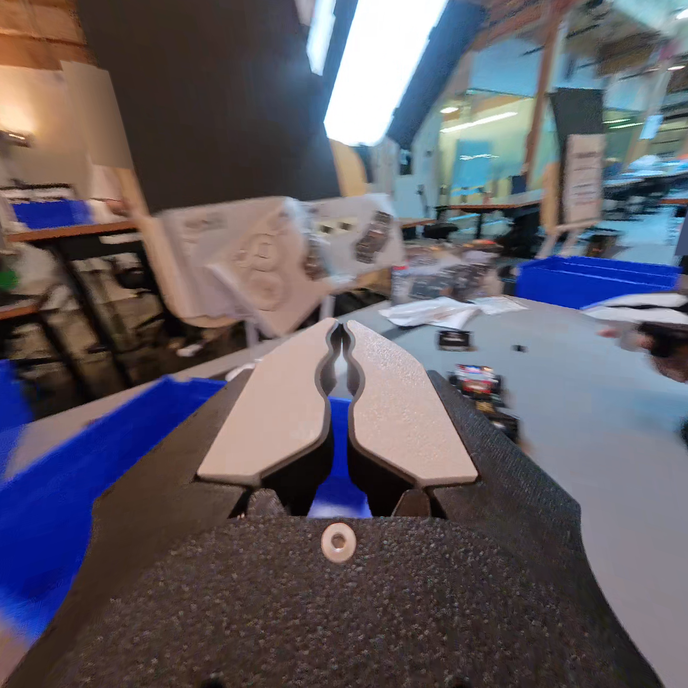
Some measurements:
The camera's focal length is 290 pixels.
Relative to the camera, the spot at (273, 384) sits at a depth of 3 inches.
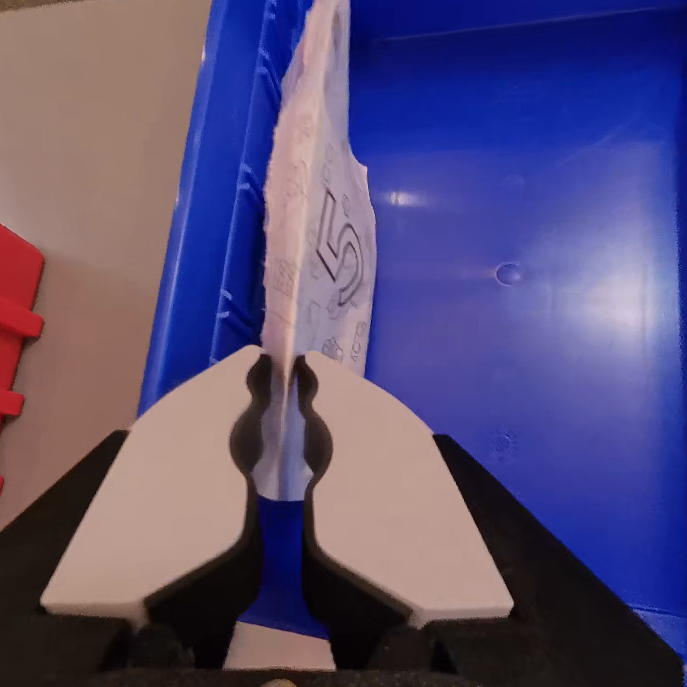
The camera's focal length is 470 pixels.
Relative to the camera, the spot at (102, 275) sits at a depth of 7 inches.
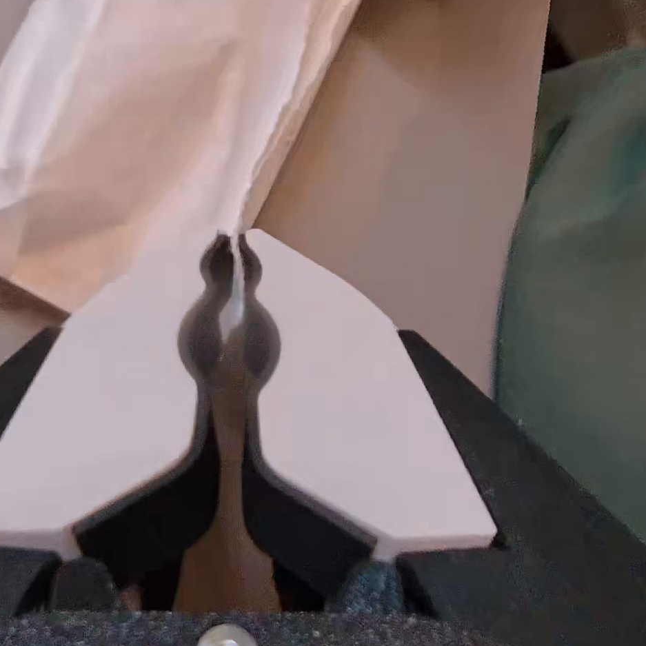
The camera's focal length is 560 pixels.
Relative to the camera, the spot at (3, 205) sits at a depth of 4 inches.
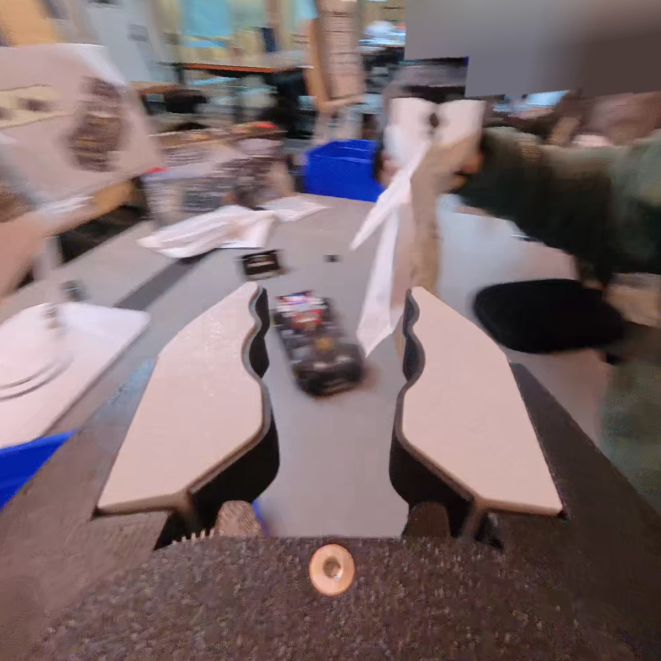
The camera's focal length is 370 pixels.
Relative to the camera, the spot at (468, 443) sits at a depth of 3 inches.
